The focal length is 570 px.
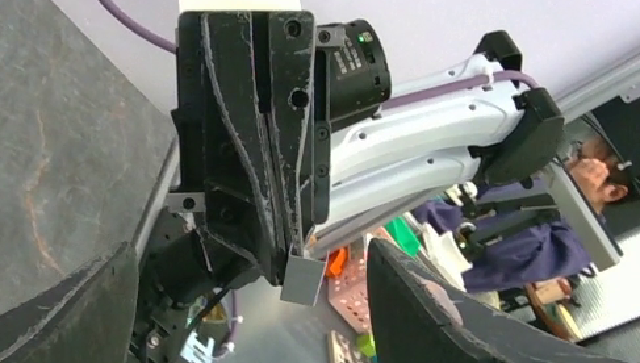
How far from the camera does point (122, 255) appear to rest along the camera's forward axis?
0.128 m

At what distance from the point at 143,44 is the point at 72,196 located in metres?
0.285

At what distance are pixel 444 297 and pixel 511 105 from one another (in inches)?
15.12

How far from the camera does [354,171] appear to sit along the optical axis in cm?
45.2

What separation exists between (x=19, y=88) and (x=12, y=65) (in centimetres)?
3.0

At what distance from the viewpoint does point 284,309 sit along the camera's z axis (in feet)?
2.516

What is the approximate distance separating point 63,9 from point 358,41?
0.521m

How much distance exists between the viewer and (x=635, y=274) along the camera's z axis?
413.2 centimetres

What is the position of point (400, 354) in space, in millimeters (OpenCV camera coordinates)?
(16, 34, 115)

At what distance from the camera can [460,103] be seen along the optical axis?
1.473 ft

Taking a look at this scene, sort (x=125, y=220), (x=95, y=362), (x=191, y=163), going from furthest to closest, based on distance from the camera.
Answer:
1. (x=125, y=220)
2. (x=191, y=163)
3. (x=95, y=362)

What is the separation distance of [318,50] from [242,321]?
0.464m

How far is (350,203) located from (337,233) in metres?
0.382

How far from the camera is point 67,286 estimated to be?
10.3cm

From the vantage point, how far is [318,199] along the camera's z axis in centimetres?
27.5

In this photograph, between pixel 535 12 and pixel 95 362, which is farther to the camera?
pixel 535 12

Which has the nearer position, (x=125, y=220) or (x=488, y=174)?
(x=488, y=174)

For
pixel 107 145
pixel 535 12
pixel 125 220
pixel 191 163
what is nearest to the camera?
pixel 191 163

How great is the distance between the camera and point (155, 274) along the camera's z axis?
53.9cm

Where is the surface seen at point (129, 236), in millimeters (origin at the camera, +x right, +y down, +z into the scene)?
(-197, 56, 567)

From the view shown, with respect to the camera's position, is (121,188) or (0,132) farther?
(121,188)

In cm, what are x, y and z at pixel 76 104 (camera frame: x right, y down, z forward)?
(-27.0, -8.5, 60.4)

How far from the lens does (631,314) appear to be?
12.865 ft
